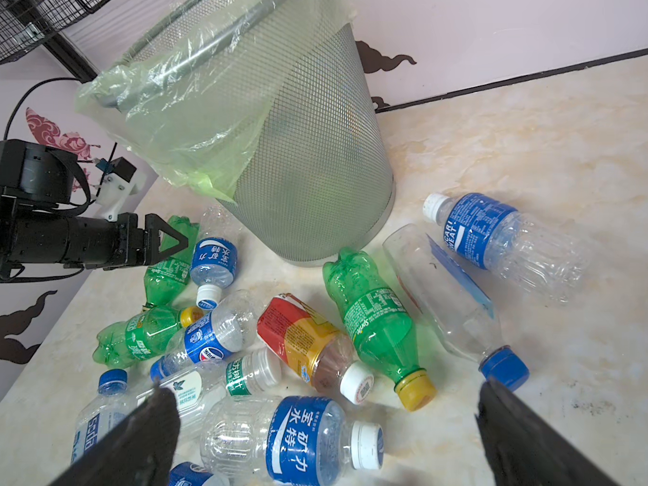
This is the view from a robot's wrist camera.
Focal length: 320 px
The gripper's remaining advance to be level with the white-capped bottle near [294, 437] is 0.10 meters.
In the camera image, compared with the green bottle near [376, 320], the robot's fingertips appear lower.
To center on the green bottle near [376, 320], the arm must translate right.
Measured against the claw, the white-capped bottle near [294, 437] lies left.
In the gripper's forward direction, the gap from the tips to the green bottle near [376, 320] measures 0.16 meters.
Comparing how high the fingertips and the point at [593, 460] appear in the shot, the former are higher.
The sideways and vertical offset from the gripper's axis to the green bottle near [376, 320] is 0.05 meters to the right and 0.12 meters down.
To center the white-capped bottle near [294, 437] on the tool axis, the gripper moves 0.02 meters to the left and 0.18 meters down.
